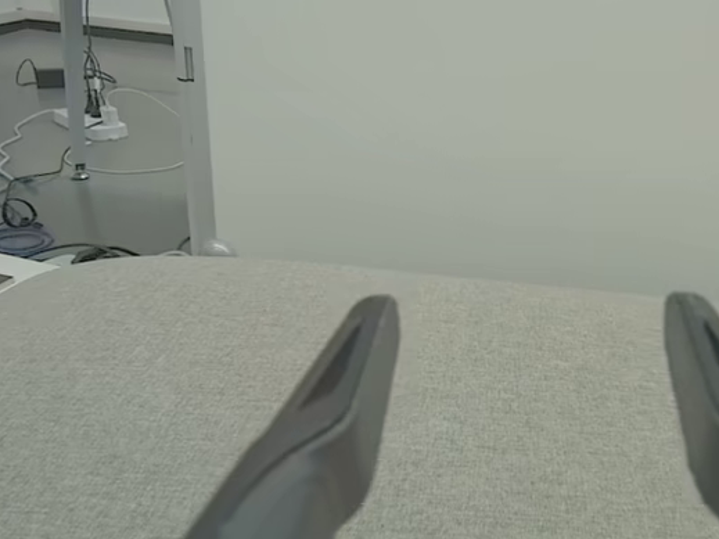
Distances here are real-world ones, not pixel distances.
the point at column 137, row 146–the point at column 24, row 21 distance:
59 inches
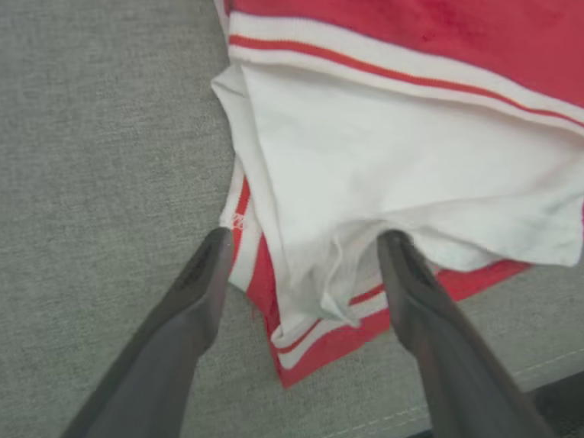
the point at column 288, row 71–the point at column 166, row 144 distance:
2 inches
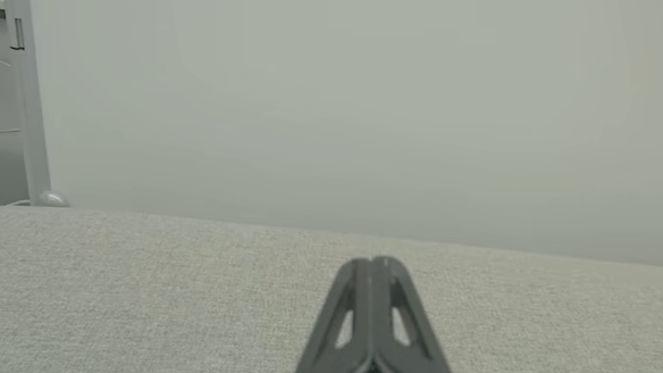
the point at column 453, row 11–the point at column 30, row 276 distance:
19 inches
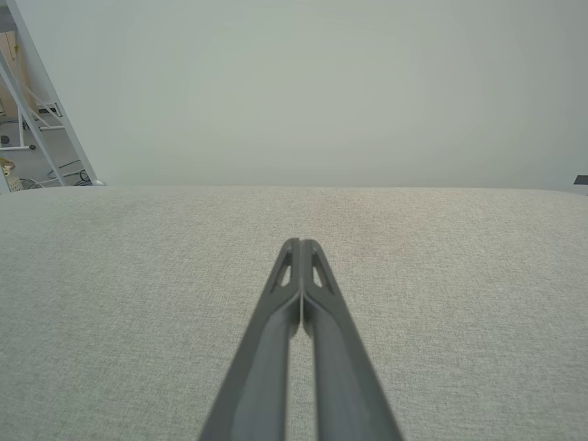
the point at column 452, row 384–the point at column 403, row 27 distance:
20 inches
